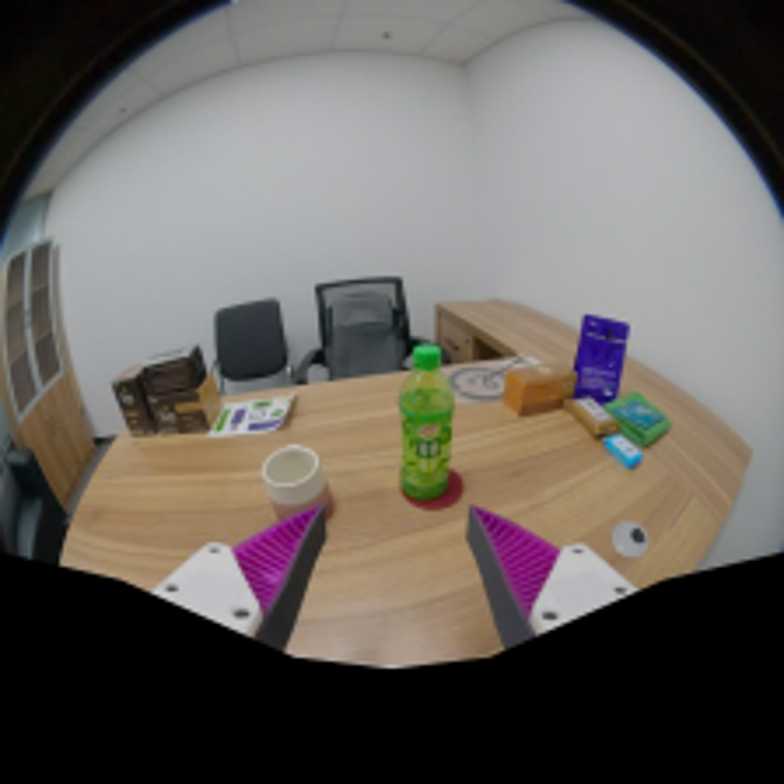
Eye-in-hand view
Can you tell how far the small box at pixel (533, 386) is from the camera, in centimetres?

52.1 centimetres, roughly.

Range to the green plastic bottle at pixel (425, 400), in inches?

Close to 12.7 inches.

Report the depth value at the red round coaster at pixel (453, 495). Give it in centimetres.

The camera is 39.4 centimetres from the red round coaster at pixel (453, 495).

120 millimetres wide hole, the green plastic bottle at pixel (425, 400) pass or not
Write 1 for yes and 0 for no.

1

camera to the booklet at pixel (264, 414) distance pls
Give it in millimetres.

I'd say 592 millimetres.

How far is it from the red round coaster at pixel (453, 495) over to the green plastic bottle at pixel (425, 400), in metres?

Straight line: 0.157 metres.

